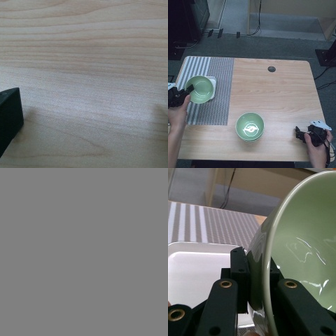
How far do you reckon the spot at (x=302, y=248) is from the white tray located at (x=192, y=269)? 166 mm.
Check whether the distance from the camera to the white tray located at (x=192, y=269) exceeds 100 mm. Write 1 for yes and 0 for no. 1
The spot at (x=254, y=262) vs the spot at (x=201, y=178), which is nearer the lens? The spot at (x=254, y=262).
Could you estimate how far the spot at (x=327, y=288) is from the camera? 176 mm.
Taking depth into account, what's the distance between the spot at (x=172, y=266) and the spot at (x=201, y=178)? 2408 mm.
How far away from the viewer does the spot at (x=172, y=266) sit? 226 mm.
